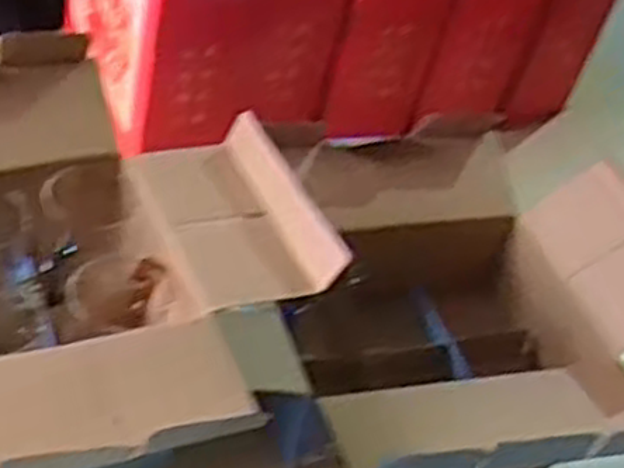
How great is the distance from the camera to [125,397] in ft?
2.205

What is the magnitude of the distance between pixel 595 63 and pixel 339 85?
0.359 metres

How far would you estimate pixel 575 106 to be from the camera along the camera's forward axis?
1398 mm

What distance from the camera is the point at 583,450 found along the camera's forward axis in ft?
2.830

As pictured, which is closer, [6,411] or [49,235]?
[6,411]

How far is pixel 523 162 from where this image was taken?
1405 mm

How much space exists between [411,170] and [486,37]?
0.854 feet

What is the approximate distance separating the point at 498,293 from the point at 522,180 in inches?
11.13

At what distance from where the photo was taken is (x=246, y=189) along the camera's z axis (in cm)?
89.1

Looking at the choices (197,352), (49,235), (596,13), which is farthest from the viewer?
(596,13)

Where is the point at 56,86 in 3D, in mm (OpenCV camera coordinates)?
(-225, -132, 882)

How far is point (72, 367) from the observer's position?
66.7cm

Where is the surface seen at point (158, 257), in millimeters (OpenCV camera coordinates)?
(-126, 19, 827)

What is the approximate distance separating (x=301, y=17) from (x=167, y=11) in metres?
0.172

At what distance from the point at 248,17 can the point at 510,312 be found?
0.425 metres

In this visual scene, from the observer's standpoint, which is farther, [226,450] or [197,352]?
[226,450]

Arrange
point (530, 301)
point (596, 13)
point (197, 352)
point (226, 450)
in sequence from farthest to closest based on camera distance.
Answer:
point (596, 13) > point (530, 301) > point (226, 450) > point (197, 352)

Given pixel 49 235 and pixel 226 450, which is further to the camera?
pixel 226 450

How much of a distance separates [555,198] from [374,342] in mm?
234

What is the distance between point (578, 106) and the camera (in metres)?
1.399

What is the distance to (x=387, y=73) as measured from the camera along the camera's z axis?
1258 millimetres

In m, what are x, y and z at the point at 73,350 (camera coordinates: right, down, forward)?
(-0.160, 0.079, 0.670)

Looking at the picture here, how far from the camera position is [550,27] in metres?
1.299
